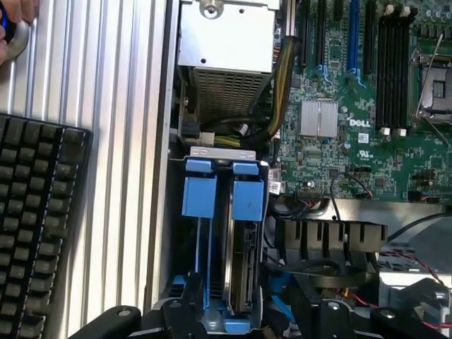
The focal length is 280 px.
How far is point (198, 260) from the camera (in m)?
0.210
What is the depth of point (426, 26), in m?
0.343
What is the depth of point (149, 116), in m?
0.343
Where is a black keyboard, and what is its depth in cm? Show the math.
Location: (43, 155)
Endpoints: (45, 123), (45, 323)
Apparent span = 323 − 123 = 200 px
Real span ≈ 22.0 cm
Distance = focal length × real span ÷ apparent span = 280 × 22.0 ÷ 200 = 30.8 cm
